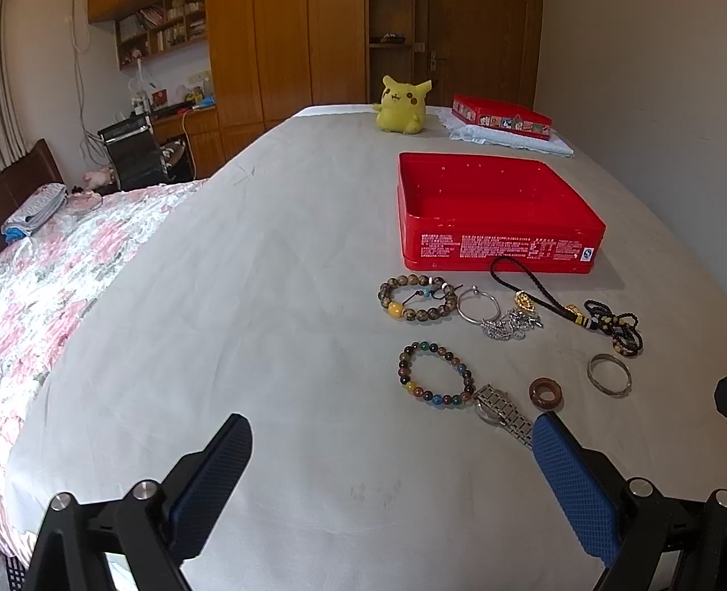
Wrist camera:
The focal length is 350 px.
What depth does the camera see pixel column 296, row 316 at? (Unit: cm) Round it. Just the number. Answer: 34
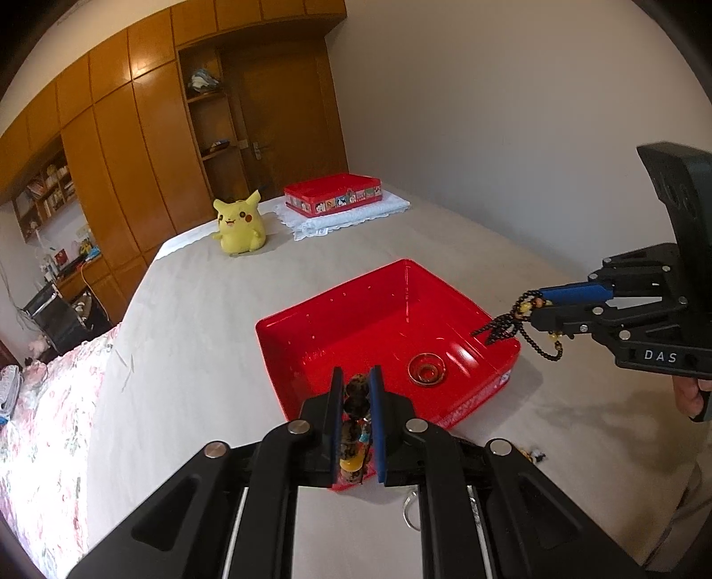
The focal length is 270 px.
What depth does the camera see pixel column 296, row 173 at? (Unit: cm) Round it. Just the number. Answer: 245
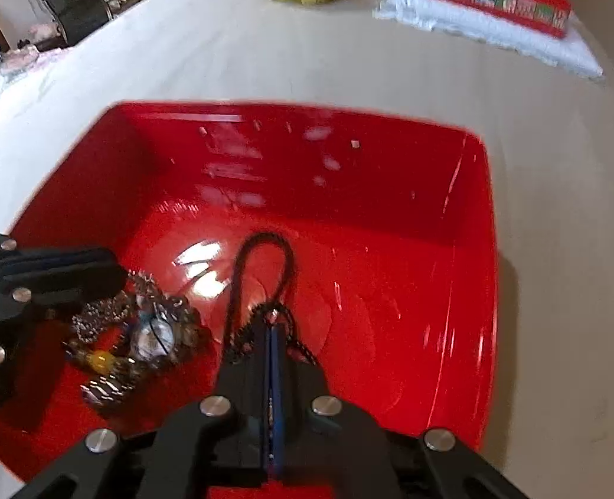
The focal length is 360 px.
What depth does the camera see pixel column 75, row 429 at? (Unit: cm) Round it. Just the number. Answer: 16
